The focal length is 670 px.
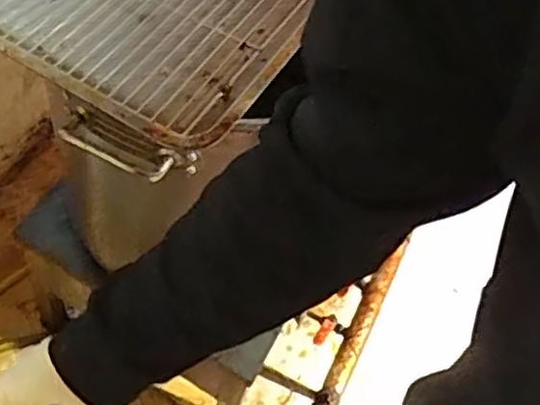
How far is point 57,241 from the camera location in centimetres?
108.0

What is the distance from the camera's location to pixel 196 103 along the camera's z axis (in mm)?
607

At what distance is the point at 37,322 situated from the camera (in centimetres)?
135.6

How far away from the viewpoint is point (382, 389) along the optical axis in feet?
4.38

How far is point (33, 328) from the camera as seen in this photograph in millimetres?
1353

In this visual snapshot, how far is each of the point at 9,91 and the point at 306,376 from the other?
2.749ft

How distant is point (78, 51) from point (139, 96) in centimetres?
8.6

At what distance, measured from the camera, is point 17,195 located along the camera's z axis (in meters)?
1.53

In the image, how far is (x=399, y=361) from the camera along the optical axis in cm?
134.8

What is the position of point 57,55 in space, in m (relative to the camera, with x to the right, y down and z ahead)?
(-0.207, -0.142, 0.617)

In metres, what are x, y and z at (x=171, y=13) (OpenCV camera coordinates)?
(-0.103, -0.194, 0.666)

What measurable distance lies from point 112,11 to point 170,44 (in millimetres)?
76

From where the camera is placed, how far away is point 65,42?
0.62m

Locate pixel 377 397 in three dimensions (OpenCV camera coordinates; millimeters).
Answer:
(190, 355, 1331)

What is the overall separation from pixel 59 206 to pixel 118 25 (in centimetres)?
50.3

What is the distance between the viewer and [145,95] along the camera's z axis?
0.60m
